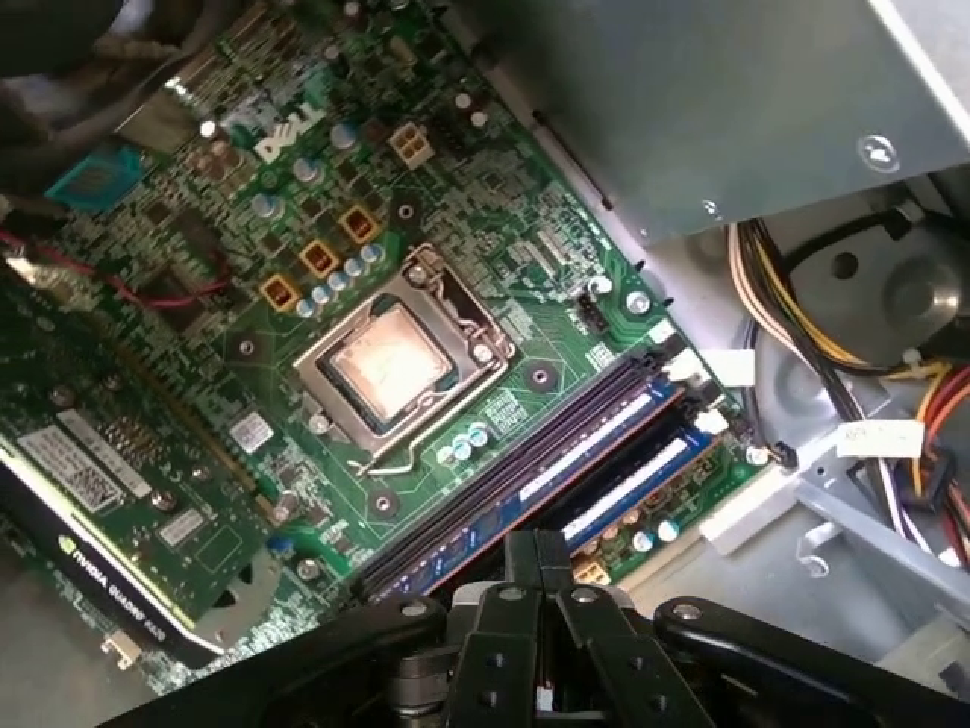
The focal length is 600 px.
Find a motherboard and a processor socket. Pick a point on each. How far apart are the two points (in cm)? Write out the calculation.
Motherboard: at (352, 348), depth ≈ 21.0 cm
Processor socket: at (419, 349), depth ≈ 21.0 cm
Gap across the image ≈ 2.3 cm
Depth gap = 21.0 - 21.0 = 0.0 cm
Distance = sqrt(gap across the image^2 + depth gap^2) = sqrt(2.3^2 + 0.0^2) = 2.3 cm
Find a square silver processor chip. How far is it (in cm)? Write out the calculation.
Position in the image: (388, 363)
Opposite edges: (355, 391), (425, 333)
Size in pixels = sqrt((425 - 355)^2 + (391 - 333)^2) = 91 px
Real size ≈ 3.2 cm
Distance from the camera = focal length * real size / size in pixels = 600 * 3.2 / 91 = 21.1 cm
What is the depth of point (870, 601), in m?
0.248
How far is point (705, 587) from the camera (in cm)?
24.6
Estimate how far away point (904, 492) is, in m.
0.209
